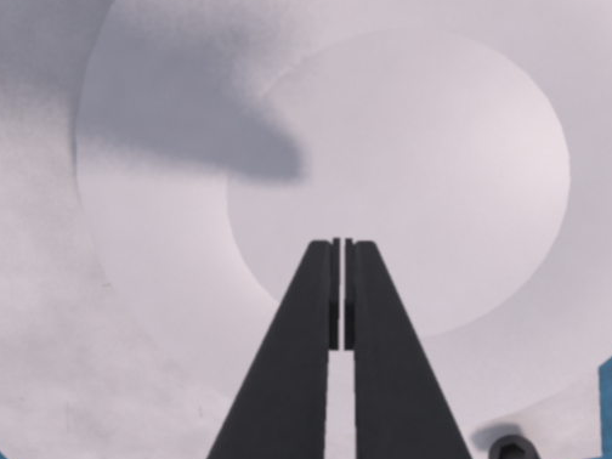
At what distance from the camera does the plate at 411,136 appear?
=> 15.9 cm
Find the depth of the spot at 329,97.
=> 15.5 cm
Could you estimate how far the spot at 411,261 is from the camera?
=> 18.4 cm
